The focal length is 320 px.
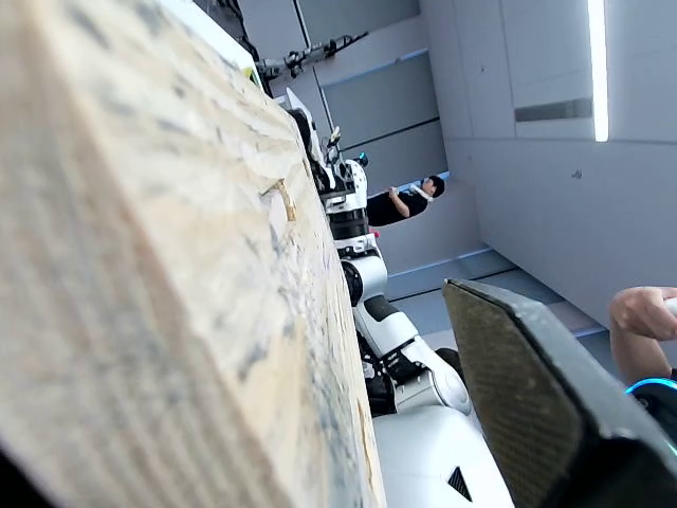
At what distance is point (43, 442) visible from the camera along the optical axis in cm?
3.8

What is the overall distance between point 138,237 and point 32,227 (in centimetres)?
1.1

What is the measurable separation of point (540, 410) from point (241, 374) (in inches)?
2.13

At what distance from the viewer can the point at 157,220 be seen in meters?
0.047

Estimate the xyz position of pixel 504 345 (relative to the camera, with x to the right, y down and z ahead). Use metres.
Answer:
(0.035, 0.016, 0.068)

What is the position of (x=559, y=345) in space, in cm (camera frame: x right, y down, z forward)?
(4.1, 1.4, 6.0)

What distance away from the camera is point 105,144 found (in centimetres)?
4.4

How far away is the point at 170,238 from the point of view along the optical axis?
1.91 inches

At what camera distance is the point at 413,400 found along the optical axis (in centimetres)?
39.2

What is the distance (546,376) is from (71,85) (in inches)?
3.32

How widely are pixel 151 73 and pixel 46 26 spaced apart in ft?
0.064

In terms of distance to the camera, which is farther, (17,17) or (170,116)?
(170,116)

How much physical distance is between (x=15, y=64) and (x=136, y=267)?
2.9 cm

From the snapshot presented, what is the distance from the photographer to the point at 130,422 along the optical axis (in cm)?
4.5

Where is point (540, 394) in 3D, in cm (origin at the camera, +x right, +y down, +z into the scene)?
(3.6, 2.2, 5.8)

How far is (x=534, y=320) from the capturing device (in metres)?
0.065

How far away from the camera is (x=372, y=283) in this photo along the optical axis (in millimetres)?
444

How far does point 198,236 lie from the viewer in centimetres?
5.6
